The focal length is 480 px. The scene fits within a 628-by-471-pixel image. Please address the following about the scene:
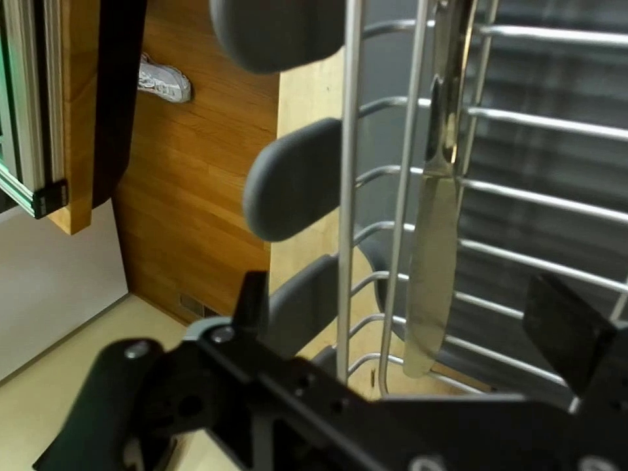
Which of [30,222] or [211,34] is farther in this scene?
[30,222]

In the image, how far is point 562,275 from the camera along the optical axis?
0.761 feet

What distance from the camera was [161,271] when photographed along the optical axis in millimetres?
2318

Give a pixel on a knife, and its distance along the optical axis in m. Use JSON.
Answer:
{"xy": [432, 261], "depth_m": 0.228}

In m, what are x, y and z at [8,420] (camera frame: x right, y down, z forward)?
(-1.243, 0.752, 1.930)

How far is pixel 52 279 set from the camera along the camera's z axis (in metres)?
2.076

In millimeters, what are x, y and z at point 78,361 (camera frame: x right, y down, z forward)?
(-1088, 582, 2196)

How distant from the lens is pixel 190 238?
2.047 meters

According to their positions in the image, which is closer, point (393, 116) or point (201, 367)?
point (201, 367)

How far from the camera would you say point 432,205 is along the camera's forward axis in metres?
0.212

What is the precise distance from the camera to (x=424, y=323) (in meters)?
0.248

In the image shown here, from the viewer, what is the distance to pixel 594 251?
0.221m

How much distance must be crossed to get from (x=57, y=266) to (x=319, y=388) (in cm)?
227.5

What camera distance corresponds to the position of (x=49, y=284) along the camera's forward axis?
6.809ft

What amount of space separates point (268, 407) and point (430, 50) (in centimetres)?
18.1

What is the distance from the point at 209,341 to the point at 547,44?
17.3 cm

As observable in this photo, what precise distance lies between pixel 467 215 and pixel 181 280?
2.148m

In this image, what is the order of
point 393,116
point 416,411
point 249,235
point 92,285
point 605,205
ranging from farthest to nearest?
point 92,285 > point 249,235 > point 393,116 > point 605,205 > point 416,411
